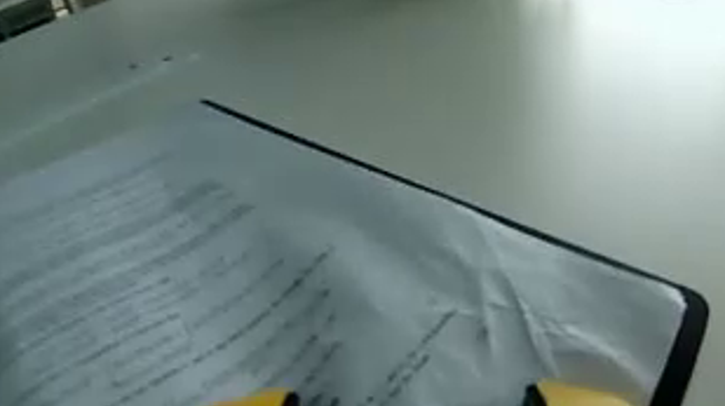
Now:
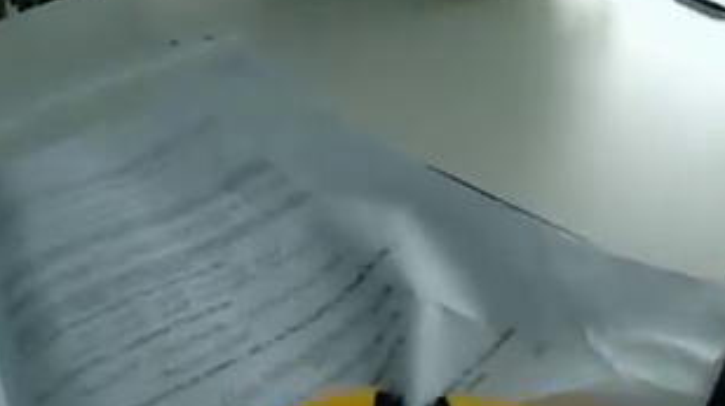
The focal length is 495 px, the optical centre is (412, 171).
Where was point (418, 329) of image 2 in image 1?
[354, 330]
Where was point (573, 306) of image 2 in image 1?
[512, 296]
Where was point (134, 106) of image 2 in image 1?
[94, 133]
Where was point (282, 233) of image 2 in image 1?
[226, 244]
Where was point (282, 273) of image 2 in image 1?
[224, 283]
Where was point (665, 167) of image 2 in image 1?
[619, 147]
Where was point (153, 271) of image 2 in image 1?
[105, 290]
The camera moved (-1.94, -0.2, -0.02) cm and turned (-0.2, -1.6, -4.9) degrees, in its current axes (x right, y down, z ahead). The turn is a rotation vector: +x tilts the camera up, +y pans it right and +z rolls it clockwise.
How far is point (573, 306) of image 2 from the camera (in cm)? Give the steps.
In image 1: (512, 296)
Lens distortion: too large to triangulate
Depth ≈ 14.6 cm
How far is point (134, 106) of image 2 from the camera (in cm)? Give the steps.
In image 1: (94, 133)
Lens distortion: too large to triangulate
Depth ≈ 29.2 cm
